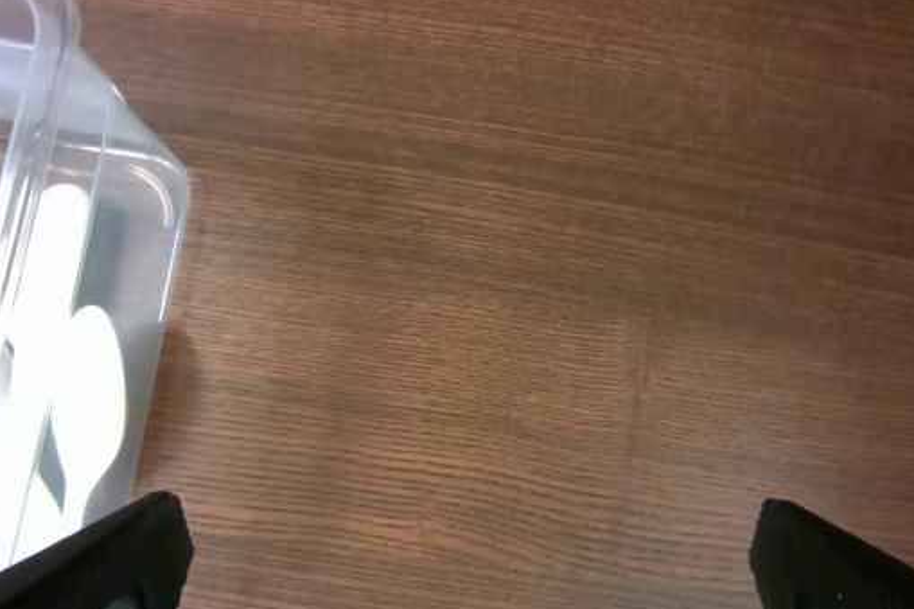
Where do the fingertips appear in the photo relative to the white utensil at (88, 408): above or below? below
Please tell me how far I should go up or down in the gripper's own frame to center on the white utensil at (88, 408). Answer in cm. down by 4.2 cm
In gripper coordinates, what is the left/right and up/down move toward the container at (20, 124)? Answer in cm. left by 10.3 cm; up by 5.5 cm
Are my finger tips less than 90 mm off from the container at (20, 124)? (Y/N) N
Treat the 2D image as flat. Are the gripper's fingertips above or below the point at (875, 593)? above
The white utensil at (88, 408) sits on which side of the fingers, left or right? left
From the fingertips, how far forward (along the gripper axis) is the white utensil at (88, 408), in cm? approximately 9.4 cm
